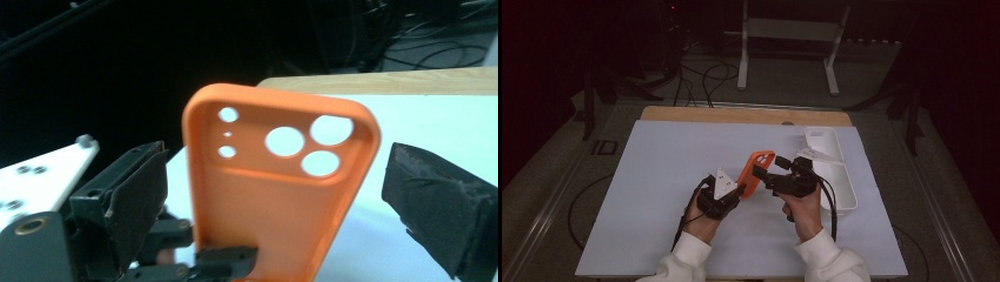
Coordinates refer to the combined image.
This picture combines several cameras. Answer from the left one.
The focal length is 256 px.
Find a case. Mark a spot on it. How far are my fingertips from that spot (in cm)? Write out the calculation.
Where the fingertips would meet: pixel (268, 155), depth ≈ 11.2 cm
Case: pixel (276, 194), depth ≈ 12.5 cm
Ahead = object depth − fingertip depth = 12.5 − 11.2 = 1.3 cm
Right of the fingertips ≈ 0.5 cm
Down from the fingertips ≈ 2.0 cm
Distance = √(ahead² + right² + down²) = √(1.3² + 0.5² + 2.0²) = 2.4 cm
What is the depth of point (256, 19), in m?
1.389
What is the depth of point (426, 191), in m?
0.071
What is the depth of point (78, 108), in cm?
93.1
